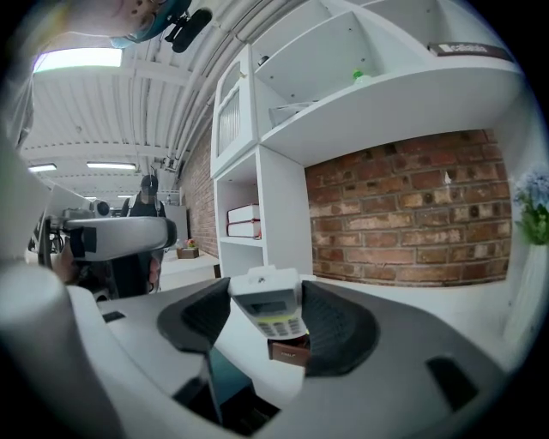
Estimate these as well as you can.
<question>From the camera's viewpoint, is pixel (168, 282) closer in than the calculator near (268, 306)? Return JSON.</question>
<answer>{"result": false}</answer>
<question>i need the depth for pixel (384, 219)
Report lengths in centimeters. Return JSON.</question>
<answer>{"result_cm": 34.0}</answer>
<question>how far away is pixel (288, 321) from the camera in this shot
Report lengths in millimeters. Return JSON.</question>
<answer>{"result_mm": 93}</answer>
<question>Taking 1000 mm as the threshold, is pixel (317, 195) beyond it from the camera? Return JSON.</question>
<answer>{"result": false}</answer>
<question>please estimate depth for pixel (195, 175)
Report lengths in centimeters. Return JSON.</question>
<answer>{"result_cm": 191.4}</answer>
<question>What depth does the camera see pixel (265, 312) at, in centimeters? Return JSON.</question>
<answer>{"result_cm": 8.7}</answer>
